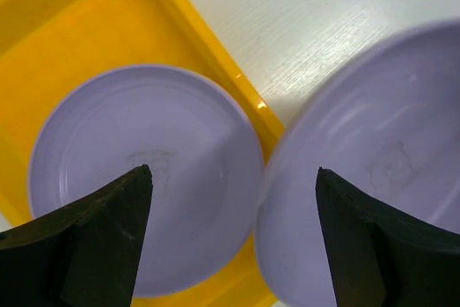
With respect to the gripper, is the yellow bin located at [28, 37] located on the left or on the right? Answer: Left.
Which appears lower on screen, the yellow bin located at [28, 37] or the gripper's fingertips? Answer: The gripper's fingertips.
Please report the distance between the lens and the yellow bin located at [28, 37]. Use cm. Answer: 35 centimetres.
